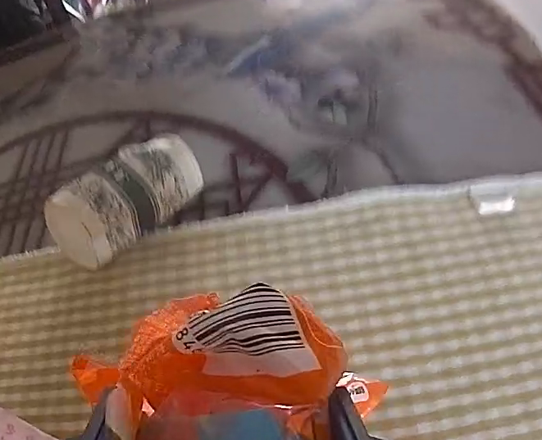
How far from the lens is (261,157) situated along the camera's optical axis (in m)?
0.348

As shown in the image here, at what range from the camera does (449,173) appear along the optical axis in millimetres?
313

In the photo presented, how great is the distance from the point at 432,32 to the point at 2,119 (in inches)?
17.01

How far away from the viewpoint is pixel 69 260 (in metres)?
0.312

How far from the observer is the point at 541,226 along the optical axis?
0.272 m

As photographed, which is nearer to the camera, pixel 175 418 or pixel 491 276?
pixel 175 418

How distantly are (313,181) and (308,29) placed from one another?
21.1cm

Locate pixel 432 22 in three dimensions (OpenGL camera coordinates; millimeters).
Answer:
(157, 192, -444)

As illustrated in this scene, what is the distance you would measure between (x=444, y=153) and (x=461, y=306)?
119mm

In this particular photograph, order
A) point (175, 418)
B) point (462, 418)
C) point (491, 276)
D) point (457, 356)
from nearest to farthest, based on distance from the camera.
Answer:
point (175, 418), point (462, 418), point (457, 356), point (491, 276)

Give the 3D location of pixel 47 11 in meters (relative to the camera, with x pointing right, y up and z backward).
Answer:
(-0.390, 0.389, -0.797)

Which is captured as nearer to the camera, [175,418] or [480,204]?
[175,418]

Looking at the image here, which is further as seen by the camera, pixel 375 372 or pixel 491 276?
pixel 491 276

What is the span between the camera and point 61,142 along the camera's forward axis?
40.8 centimetres

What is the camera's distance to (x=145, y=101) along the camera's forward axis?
16.64 inches

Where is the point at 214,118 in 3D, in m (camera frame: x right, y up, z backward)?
(-0.043, 0.080, -0.386)

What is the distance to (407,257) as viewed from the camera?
27.3cm

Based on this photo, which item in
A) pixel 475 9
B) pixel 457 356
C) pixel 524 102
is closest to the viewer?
pixel 457 356

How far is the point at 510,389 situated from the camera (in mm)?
214

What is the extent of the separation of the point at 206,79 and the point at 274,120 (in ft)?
0.306

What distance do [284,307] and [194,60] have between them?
380mm

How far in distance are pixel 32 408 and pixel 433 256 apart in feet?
0.786

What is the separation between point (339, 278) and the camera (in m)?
0.271
